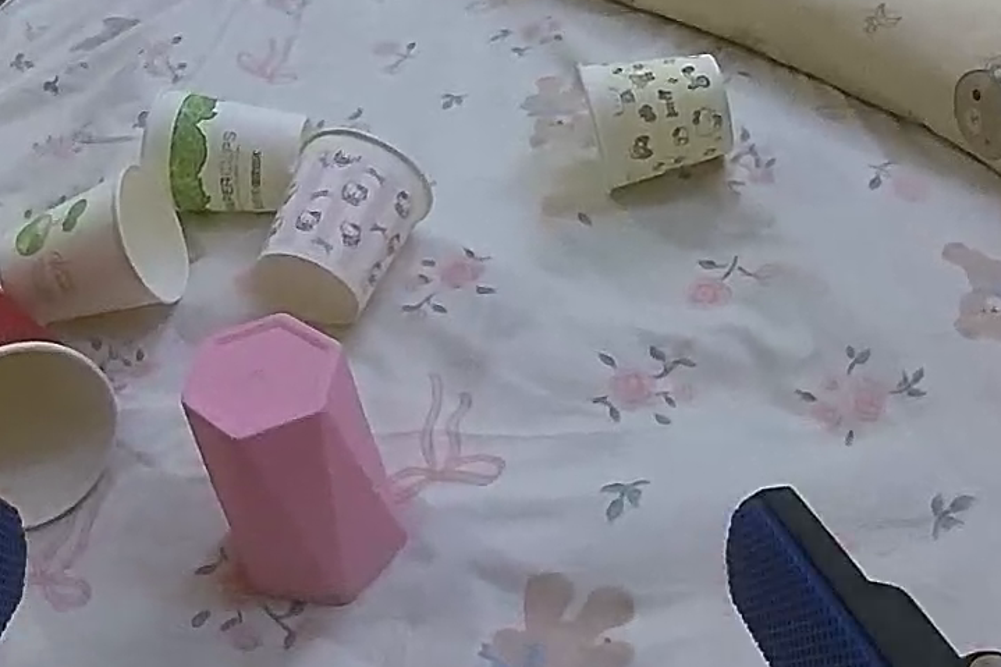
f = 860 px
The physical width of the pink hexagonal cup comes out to 54 millimetres.
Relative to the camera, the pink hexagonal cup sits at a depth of 253 millimetres.
